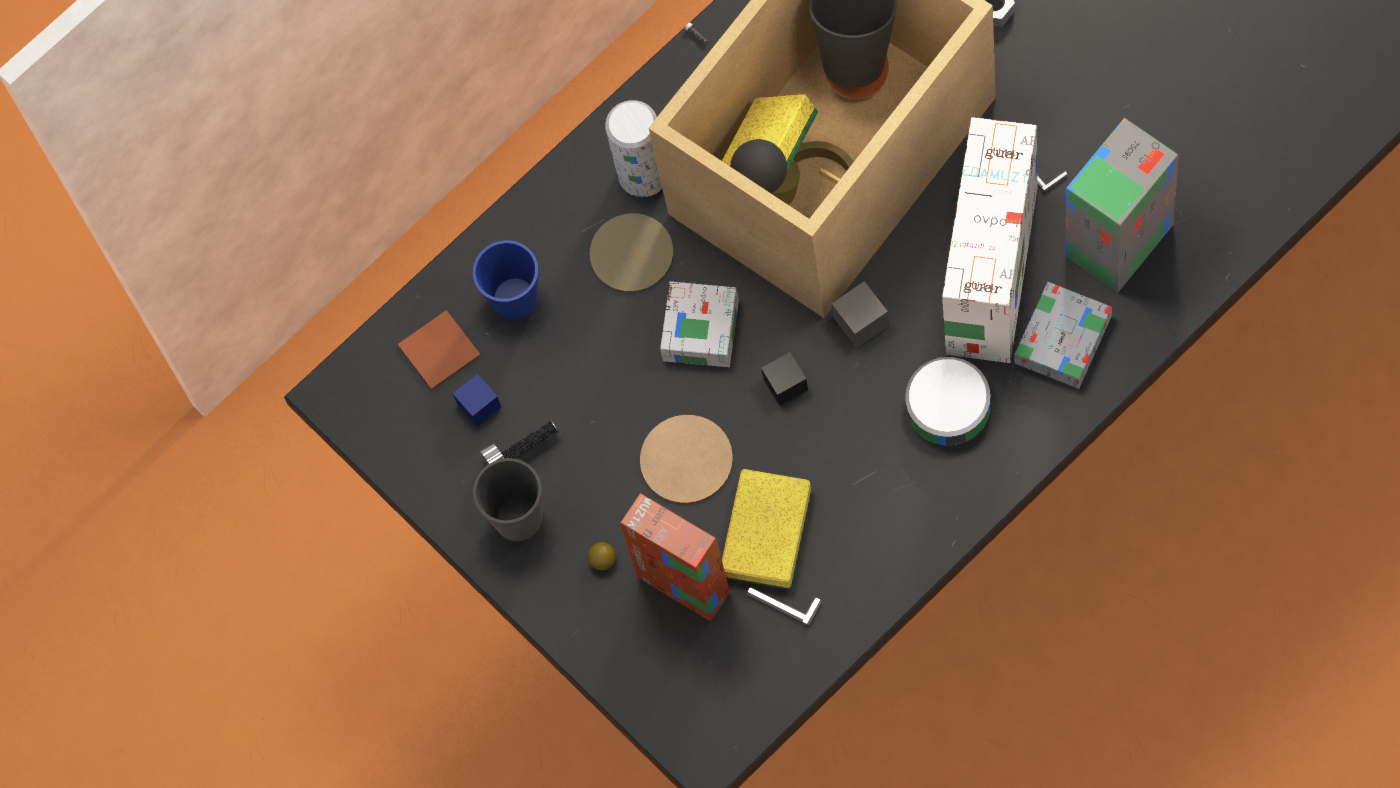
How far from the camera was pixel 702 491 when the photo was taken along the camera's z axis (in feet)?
13.271

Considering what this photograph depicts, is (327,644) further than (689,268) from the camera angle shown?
Yes

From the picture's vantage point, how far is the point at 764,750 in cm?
395.2

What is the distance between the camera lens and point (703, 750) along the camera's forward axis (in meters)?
3.957

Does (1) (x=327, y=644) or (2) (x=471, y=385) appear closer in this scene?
(2) (x=471, y=385)

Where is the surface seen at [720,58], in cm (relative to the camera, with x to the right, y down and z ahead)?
(2.0, -33.1, 397.1)

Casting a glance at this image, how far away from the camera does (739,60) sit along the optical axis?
13.198 ft

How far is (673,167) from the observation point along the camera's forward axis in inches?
157.72

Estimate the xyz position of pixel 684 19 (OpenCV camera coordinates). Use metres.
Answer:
(-0.019, -0.458, 4.916)

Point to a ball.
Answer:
(601, 556)

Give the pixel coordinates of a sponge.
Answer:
(766,529)

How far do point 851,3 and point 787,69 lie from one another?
4.58 inches

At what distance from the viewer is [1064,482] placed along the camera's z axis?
4.671 metres

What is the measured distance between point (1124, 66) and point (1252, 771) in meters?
0.867

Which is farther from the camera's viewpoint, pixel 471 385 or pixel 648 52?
pixel 648 52

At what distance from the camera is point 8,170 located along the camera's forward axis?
193.75 inches

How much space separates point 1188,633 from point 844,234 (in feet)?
2.801

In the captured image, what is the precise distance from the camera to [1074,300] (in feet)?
13.308

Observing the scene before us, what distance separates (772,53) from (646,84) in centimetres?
17.3
